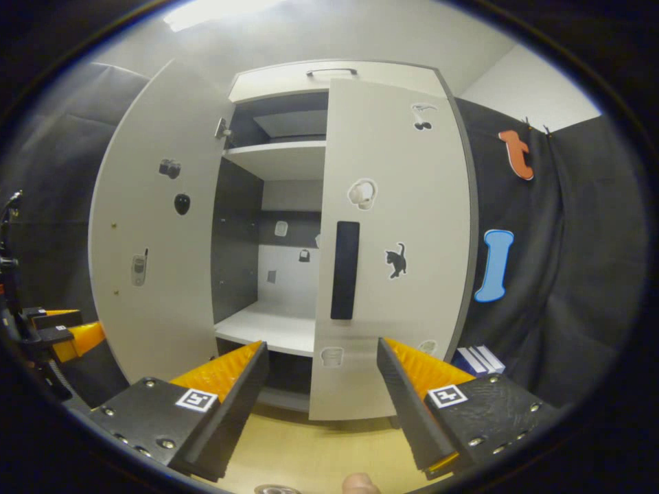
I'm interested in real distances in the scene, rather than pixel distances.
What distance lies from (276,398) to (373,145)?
76.7 cm

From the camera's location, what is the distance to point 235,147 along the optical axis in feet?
1.394

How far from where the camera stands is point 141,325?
0.207 meters

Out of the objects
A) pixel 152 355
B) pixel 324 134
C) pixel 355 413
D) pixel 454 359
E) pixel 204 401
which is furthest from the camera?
pixel 324 134

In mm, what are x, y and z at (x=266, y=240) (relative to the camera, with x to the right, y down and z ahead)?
(-203, -24, 686)

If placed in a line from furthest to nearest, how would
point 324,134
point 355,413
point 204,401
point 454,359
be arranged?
point 324,134
point 454,359
point 355,413
point 204,401

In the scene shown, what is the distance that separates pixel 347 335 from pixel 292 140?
0.644m

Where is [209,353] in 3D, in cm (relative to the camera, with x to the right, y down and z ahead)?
(-26.1, 26.2, 37.3)

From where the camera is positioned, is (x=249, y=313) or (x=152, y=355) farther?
(x=249, y=313)

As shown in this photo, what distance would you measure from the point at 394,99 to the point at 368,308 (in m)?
0.456

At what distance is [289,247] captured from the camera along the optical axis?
68.3 centimetres

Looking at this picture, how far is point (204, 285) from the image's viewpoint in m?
0.380

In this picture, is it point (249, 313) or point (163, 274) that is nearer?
point (163, 274)

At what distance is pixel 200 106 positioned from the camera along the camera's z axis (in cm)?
26.9

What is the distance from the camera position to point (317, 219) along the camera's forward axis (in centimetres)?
66.7

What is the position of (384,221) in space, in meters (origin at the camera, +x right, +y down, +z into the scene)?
(0.087, -0.047, 0.341)

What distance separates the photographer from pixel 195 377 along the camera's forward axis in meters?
0.082

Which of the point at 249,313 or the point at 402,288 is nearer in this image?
the point at 402,288

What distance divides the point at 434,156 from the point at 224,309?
59.0cm

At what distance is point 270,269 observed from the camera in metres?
0.694

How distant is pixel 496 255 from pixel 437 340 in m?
0.554

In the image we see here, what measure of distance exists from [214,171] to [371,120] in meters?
0.326

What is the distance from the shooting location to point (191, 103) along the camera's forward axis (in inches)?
9.56
